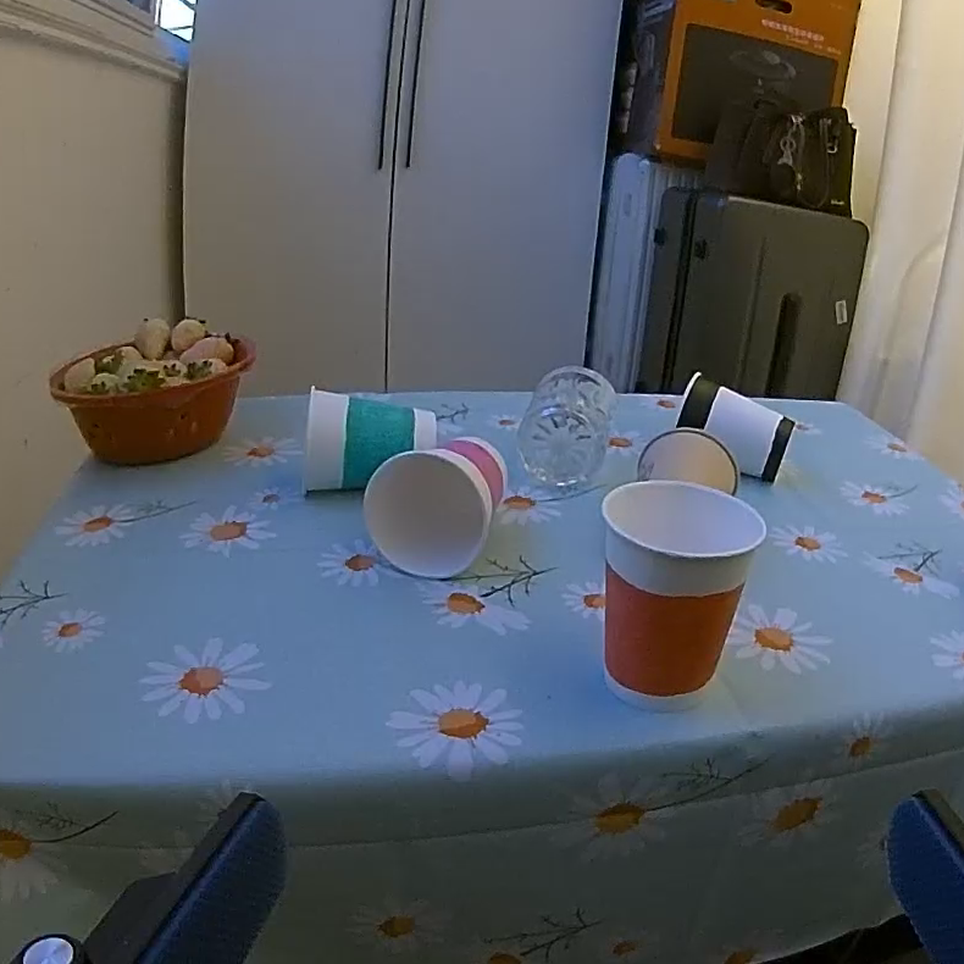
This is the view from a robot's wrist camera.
- Does the orange cup seen at column 680, row 538 have a width larger than 10 cm? Answer in JSON.
- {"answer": false}
- What camera-frame translation would place the orange cup seen at column 680, row 538 exactly where the orange box seen at column 726, row 20 is (left/right, up/down, forward/back)? In centimeters, please. Positive means right and down and forward. Answer in JSON.
- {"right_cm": 23.8, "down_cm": -116.2, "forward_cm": 88.6}
